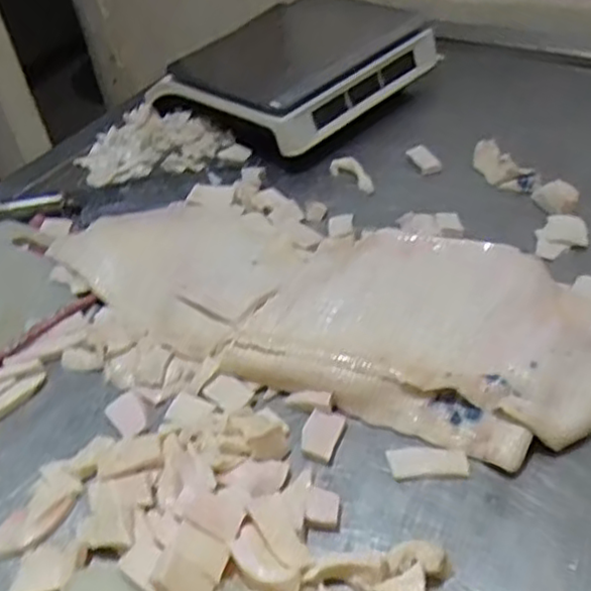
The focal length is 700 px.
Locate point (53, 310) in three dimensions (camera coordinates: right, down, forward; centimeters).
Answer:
(-25.6, 1.5, 74.5)

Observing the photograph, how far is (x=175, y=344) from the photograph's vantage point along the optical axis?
682mm

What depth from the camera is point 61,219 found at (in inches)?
34.72

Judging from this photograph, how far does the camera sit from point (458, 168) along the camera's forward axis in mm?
868

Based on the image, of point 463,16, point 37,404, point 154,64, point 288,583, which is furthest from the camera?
point 154,64

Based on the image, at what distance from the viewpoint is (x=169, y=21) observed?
1.926 metres

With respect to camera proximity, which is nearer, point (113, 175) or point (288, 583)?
point (288, 583)

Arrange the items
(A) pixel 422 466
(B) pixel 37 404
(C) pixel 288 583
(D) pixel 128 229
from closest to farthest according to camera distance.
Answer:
(C) pixel 288 583, (A) pixel 422 466, (B) pixel 37 404, (D) pixel 128 229

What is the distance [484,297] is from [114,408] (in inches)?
13.93

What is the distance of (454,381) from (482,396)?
0.027 m

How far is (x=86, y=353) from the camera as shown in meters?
0.696

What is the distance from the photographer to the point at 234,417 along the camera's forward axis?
59.4 centimetres

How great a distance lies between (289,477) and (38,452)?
233mm

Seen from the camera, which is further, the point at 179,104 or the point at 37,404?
the point at 179,104

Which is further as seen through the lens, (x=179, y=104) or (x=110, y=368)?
(x=179, y=104)

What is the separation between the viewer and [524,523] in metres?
0.529

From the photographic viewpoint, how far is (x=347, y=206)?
2.799 feet

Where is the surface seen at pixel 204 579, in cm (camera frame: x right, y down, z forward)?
(-6.3, 19.6, 48.8)

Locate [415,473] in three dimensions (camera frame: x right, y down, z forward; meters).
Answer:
(0.096, 0.144, 0.569)

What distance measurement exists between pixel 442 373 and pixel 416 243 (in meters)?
0.135

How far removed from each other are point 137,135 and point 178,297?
381mm

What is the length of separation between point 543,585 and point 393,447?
15.5 centimetres

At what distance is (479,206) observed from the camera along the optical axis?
841 mm
